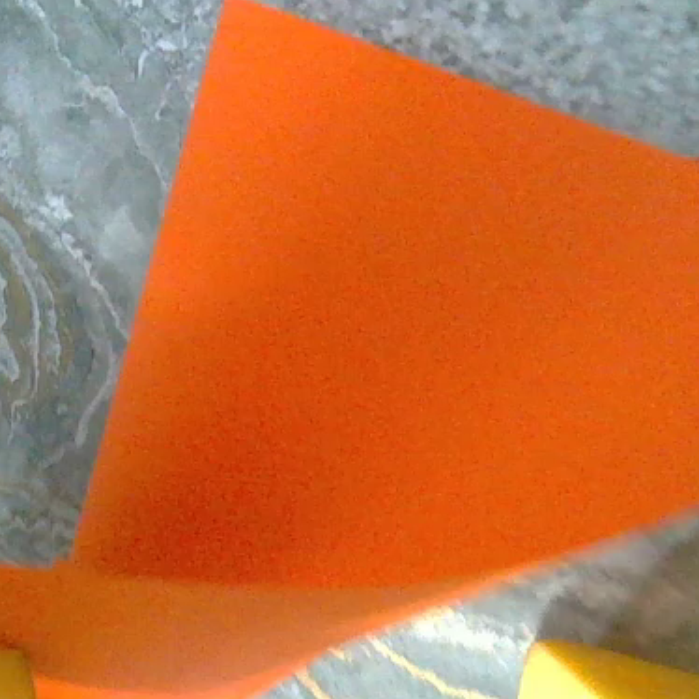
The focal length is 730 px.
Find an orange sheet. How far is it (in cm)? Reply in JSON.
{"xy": [462, 333], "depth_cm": 8.7}
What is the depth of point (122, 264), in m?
0.117
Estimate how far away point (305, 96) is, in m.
0.093
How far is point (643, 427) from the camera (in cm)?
7.9
